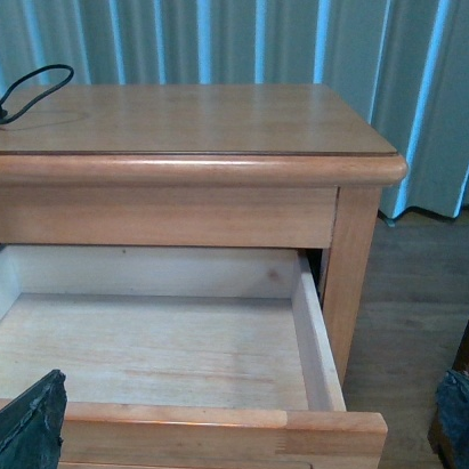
**Please estimate the fingertips' distance from the drawer at (211, 434). Reply in plain English.**
Approximately 7.0 in.

